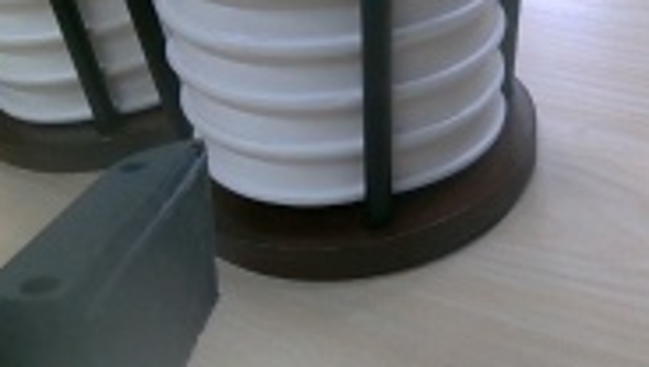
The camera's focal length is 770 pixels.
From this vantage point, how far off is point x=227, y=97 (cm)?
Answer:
Roughly 18.0 centimetres.
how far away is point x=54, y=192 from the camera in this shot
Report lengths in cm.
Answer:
Roughly 24.4 centimetres.
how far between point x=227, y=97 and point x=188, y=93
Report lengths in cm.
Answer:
Roughly 2.2 centimetres.
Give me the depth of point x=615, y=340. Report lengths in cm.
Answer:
Roughly 16.1 centimetres.
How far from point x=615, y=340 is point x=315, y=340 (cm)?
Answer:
Roughly 6.6 centimetres.
